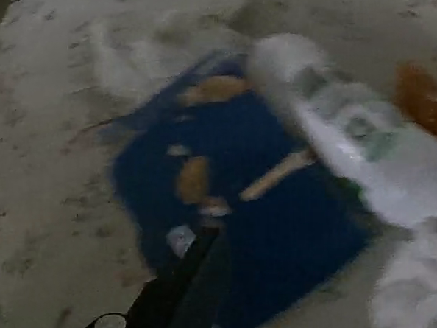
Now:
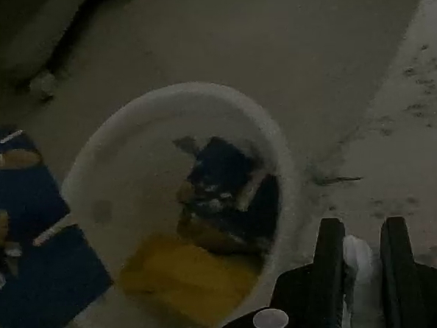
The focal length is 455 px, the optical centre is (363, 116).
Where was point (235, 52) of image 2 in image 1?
out of view
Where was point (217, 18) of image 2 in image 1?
out of view
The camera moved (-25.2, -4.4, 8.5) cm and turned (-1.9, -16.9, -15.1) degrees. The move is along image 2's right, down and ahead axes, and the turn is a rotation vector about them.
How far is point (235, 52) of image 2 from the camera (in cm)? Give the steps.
Same point in image 1: out of view, so can't triangulate
Depth: about 73.6 cm
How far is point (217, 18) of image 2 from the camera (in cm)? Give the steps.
Same point in image 1: out of view, so can't triangulate
Depth: about 79.6 cm
